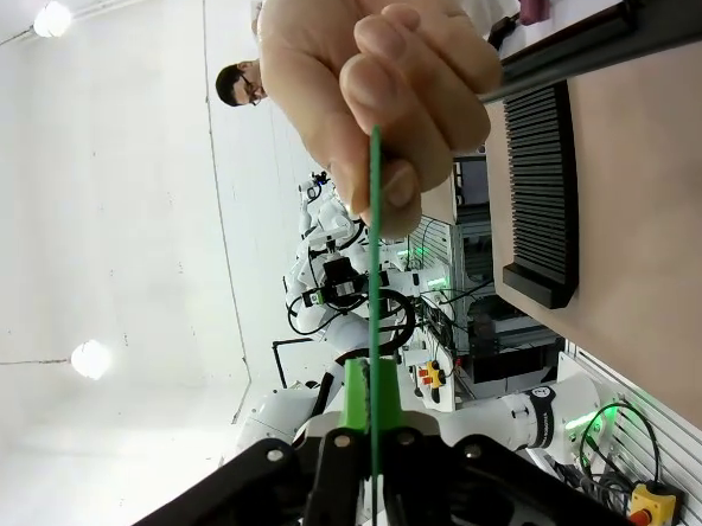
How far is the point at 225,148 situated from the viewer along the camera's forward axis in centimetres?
477.4

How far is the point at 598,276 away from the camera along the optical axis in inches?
20.13

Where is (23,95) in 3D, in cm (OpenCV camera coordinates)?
(-436.5, -223.5, 417.9)

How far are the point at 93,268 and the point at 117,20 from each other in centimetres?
319.7

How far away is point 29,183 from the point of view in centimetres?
444.0

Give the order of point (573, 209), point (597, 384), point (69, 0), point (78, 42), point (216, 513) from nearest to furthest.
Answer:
1. point (216, 513)
2. point (573, 209)
3. point (597, 384)
4. point (69, 0)
5. point (78, 42)

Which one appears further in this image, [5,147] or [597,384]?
[5,147]

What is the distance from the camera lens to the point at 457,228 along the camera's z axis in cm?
178.1

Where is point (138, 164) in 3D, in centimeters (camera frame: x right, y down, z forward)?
(-257.8, -120.0, 465.9)

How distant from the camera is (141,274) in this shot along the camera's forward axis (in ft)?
16.19

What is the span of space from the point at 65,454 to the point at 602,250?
17.254ft

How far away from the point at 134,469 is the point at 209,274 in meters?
2.49

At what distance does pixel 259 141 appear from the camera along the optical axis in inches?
189.49

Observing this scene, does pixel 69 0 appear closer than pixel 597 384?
No

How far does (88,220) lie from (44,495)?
331.7 centimetres

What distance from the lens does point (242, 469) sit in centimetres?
9.3

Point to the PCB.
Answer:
[375,270]

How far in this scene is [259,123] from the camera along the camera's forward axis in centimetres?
476.6
